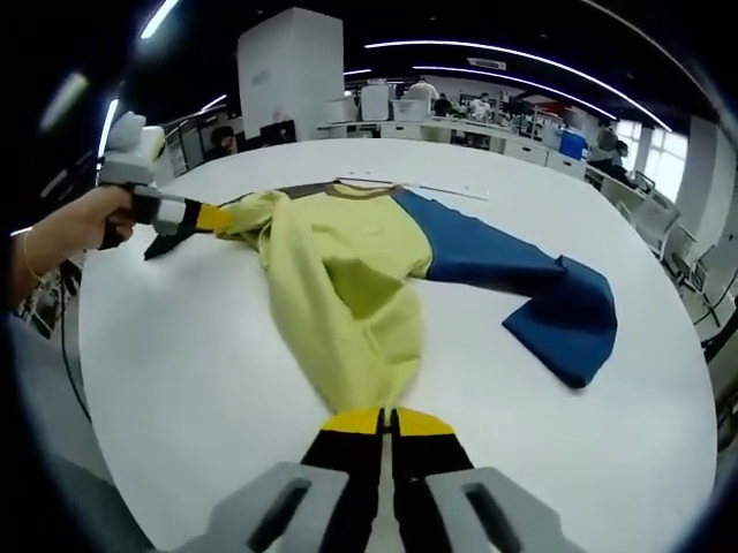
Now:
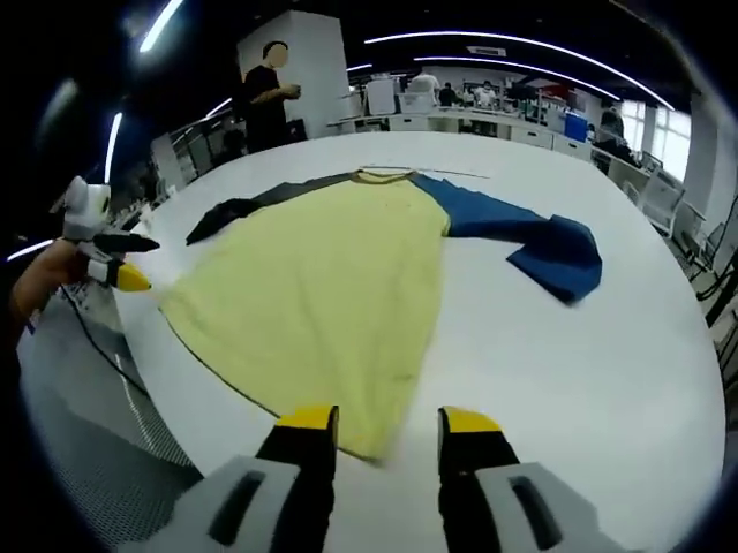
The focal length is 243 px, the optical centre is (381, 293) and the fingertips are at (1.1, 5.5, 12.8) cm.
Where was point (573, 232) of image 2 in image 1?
[590, 286]
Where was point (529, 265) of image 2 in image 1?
[532, 333]
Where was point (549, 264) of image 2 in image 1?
[556, 329]
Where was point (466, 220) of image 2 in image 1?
[454, 253]
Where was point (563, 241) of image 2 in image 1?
[576, 298]
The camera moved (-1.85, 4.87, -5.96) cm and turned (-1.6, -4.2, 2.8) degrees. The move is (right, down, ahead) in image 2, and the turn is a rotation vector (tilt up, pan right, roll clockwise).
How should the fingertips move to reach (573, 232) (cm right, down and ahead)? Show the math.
Same point in image 1: (590, 286)
Lens distortion: large, but it mostly cancels out here
Corrected for the turn = (590, 286) rotated by (1.6, 4.2, -2.8) degrees = (623, 267)
Parallax in x = 623 − 573 = 50 px
Pixels from centre = 623 − 381 = 242 px
Depth = (focal length × move right − pixels from centre × move ahead) / parallax = (243 × (-1.85) − 242 × (-5.96)) / 50 = (-449.55 − (-1442.32)) / 50 = 992.77 / 50 = 19.9 cm
Right of the camera ≈ 21.0 cm
Down from the camera ≈ -6.7 cm
From the fingertips = (right, down, depth) − fingertips = (21.0, -6.7, 19.9) − (1.1, 5.5, 12.8) = (19.9, -12.2, 7.1) cm
Would closing now pinch that exact spot? no
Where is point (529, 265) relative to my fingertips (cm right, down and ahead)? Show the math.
Same point in image 1: (532, 333)
Lens distortion: too large to triangulate
Depth ≈ 21.6 cm
Right of the camera ≈ 15.2 cm
Down from the camera ≈ -2.9 cm
From the fingertips = (right, down, depth) − fingertips = (15.2, -2.9, 21.6) − (1.1, 5.5, 12.8) = (14.1, -8.4, 8.8) cm
Would closing now pinch that exact spot? no
